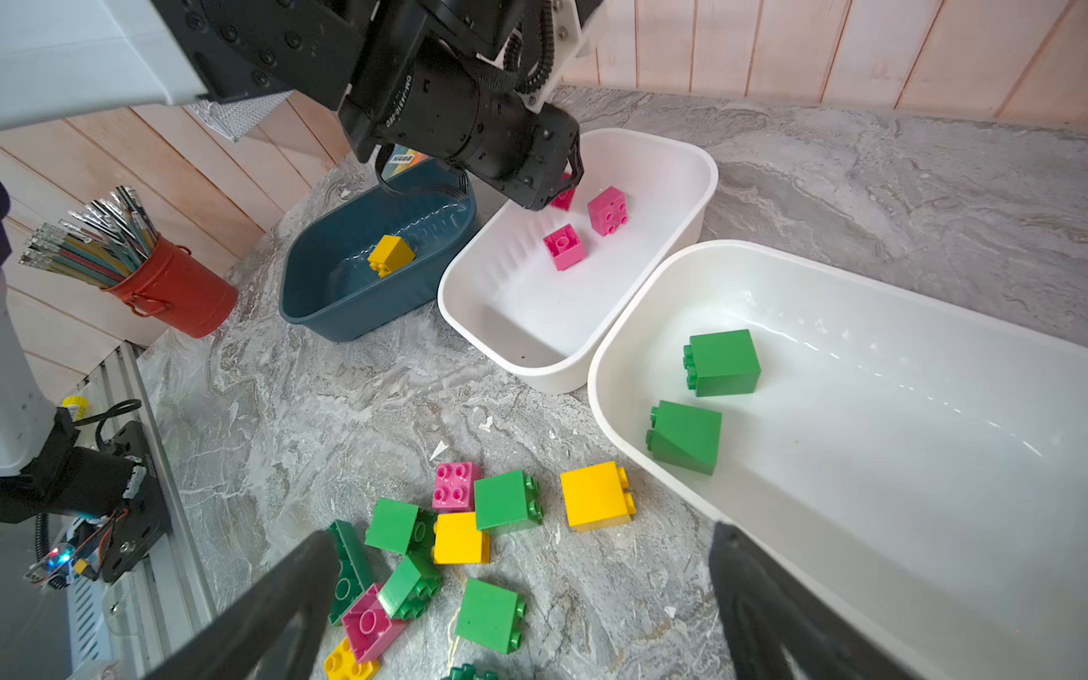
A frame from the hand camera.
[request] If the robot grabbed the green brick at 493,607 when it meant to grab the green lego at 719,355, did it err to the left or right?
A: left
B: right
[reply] A: left
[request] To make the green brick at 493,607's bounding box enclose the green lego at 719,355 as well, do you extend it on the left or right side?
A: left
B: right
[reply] B: right
